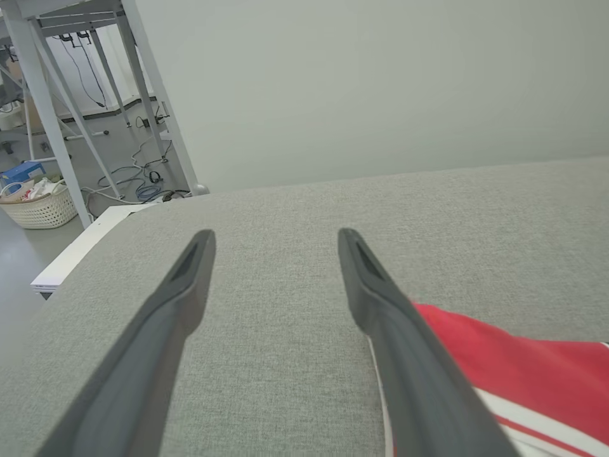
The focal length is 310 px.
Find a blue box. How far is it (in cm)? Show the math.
Position in the image: (26, 170)
Edges: (3, 180), (41, 165)
Size in pixels = sqrt((41 - 3)**2 + (180 - 165)**2) = 41 px
Physical size ~ 18.8 cm
Depth = focal length * physical size / size in pixels = 310 * 18.8 / 41 = 142.1 cm
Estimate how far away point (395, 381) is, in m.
0.065
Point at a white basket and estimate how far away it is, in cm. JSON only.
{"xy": [46, 211], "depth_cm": 132.8}
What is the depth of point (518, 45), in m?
0.500
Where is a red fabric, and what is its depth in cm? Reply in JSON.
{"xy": [596, 386], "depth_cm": 16.4}
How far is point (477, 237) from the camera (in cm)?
30.1
